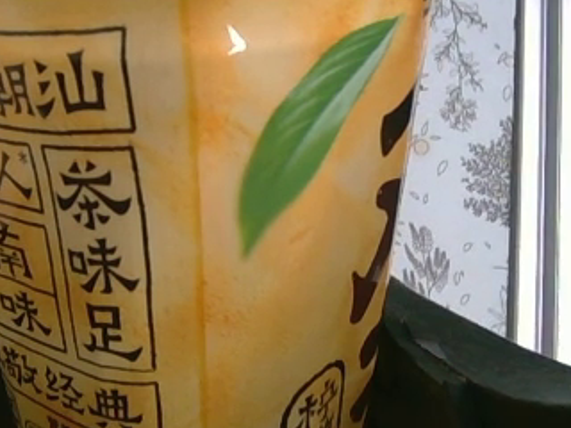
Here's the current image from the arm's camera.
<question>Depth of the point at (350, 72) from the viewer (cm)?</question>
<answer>Roughly 7.2 centimetres</answer>
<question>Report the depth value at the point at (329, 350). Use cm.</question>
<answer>Roughly 8.9 centimetres</answer>
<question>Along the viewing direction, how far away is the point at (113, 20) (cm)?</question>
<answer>Roughly 6.1 centimetres</answer>
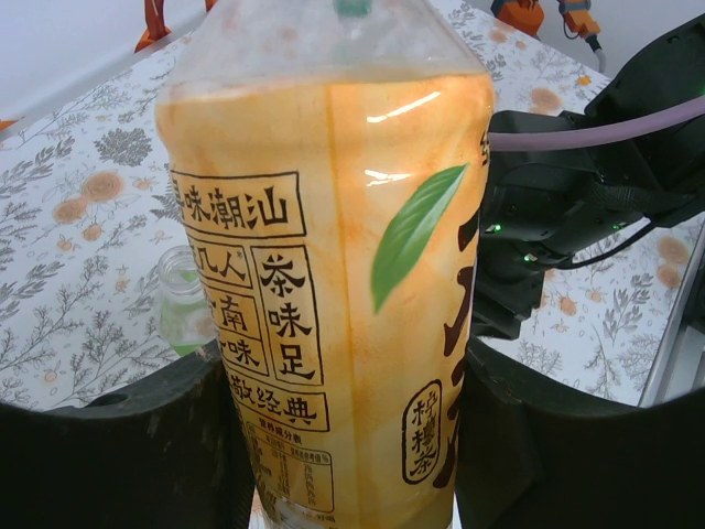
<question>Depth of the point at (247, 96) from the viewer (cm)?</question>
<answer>Roughly 6.4 centimetres</answer>
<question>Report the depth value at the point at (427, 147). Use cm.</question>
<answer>Roughly 7.1 centimetres</answer>
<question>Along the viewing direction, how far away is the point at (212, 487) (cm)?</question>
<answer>Roughly 9.2 centimetres</answer>
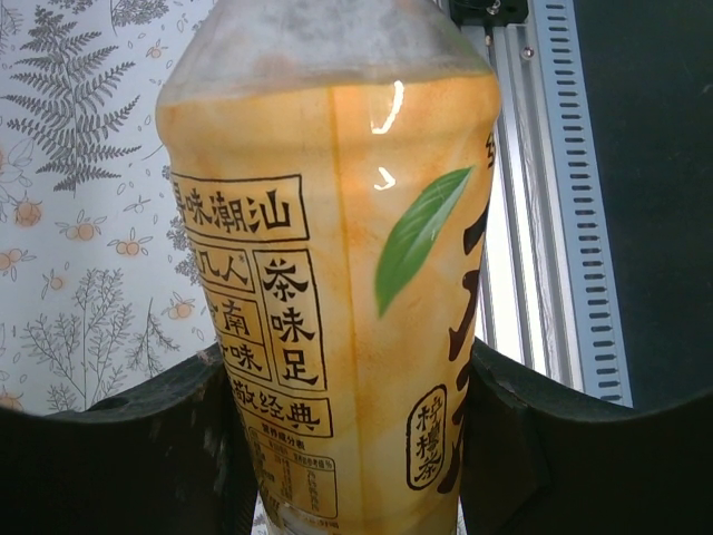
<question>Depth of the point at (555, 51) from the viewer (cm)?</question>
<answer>Roughly 39.6 centimetres</answer>
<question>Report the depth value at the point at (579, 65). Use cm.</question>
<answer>Roughly 39.7 centimetres</answer>
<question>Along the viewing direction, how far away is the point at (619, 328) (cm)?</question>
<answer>Roughly 36.1 centimetres</answer>
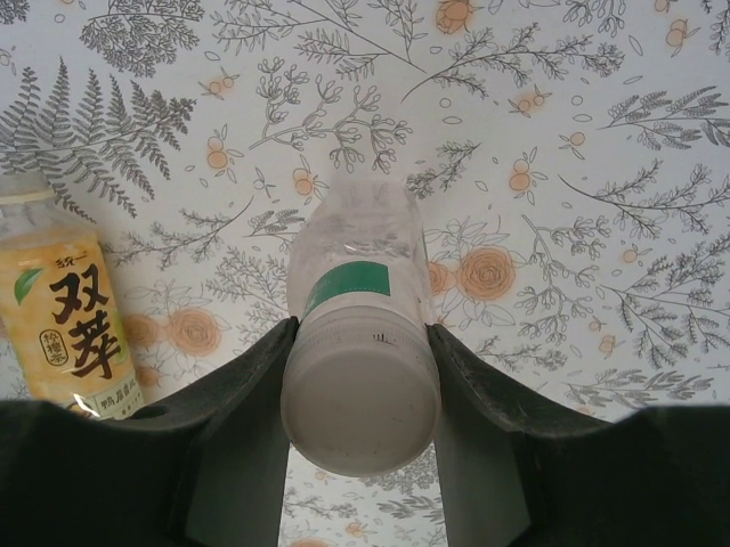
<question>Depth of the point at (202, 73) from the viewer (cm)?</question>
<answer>Roughly 27.1 centimetres</answer>
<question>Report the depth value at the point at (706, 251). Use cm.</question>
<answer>Roughly 30.0 centimetres</answer>
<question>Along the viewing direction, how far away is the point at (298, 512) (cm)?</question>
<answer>Roughly 38.9 centimetres</answer>
